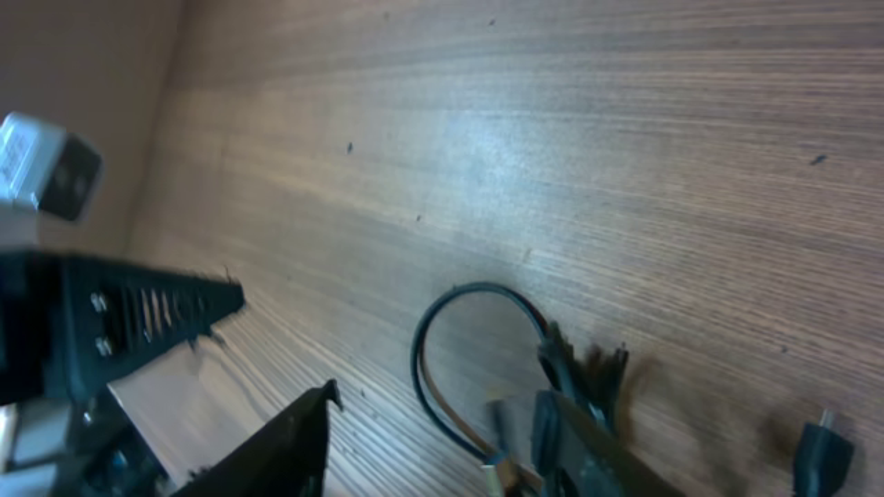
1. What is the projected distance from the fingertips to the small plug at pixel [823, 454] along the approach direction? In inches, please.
3 in
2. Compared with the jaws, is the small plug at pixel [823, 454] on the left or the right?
Right
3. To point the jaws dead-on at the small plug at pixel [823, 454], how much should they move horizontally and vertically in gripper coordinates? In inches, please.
Right 7 in / down 4 in
